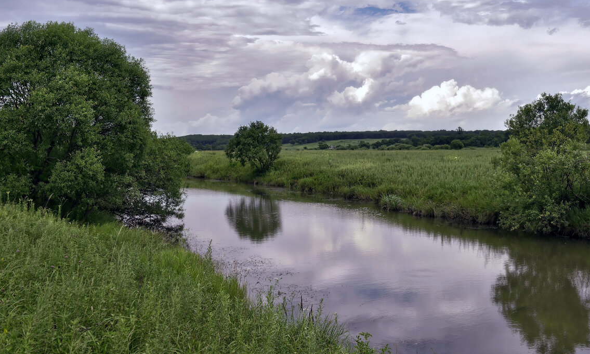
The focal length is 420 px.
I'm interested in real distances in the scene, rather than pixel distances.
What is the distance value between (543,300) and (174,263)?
27.0 feet

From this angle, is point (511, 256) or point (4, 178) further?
point (511, 256)

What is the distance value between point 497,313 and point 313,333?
215 inches

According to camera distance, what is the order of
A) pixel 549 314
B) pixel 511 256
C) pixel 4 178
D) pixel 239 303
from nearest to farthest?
pixel 239 303, pixel 549 314, pixel 4 178, pixel 511 256

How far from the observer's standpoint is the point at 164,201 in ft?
52.7

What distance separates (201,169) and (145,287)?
3830cm

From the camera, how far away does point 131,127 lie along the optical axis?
1295 centimetres

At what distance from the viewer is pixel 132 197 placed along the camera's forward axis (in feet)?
46.3

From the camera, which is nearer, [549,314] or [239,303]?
[239,303]

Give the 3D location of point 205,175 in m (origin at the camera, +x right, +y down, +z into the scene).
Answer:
(-9.08, -0.10, 42.22)

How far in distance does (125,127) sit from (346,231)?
8973 millimetres

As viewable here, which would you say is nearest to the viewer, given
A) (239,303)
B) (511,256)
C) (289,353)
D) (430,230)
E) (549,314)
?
(289,353)

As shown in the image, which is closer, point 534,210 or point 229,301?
point 229,301

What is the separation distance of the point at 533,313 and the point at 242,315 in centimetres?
652

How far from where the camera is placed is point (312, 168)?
33113mm

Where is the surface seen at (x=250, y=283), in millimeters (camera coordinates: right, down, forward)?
(-1055, 2518, 9862)

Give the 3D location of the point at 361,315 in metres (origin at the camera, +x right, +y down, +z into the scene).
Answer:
(1.33, 2.79, 8.39)

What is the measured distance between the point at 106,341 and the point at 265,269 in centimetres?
735

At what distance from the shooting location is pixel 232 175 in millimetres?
39315

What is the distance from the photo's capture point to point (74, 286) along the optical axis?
188 inches

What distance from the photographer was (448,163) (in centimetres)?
2945

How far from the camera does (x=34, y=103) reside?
10651 mm

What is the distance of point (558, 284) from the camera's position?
34.6 ft
